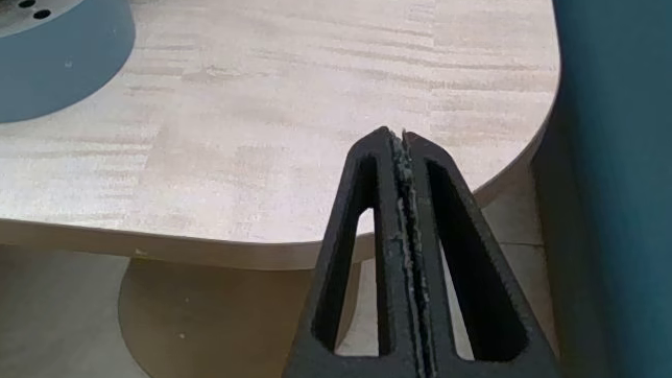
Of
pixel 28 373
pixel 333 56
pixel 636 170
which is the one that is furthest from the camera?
pixel 28 373

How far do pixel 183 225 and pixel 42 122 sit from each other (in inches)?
3.96

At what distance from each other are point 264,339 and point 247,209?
2.513 feet

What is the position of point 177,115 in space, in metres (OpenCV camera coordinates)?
(-0.077, -0.036, 0.330)

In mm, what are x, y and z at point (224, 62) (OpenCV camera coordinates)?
(-59, -67, 355)

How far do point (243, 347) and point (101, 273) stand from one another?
11.03 inches

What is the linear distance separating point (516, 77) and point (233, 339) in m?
0.782

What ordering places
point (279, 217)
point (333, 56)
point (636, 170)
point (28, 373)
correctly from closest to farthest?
point (279, 217)
point (333, 56)
point (636, 170)
point (28, 373)

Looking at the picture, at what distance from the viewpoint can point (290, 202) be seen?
0.294 m

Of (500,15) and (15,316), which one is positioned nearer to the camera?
(500,15)

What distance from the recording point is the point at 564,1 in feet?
2.740

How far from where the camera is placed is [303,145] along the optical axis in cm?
31.6

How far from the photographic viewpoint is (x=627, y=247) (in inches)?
23.81

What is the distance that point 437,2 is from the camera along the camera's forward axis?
38.0 cm

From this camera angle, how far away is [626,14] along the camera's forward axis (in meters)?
0.811

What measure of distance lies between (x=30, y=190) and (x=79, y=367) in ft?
2.576

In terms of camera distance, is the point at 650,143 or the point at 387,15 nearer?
the point at 387,15

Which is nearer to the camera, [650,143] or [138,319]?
[650,143]

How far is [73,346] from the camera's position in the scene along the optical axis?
3.341ft

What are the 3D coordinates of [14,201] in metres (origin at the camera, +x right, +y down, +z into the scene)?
(-0.141, 0.005, 0.293)

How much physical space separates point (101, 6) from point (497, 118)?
201 millimetres

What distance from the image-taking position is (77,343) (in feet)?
3.348

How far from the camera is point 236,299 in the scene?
3.510ft
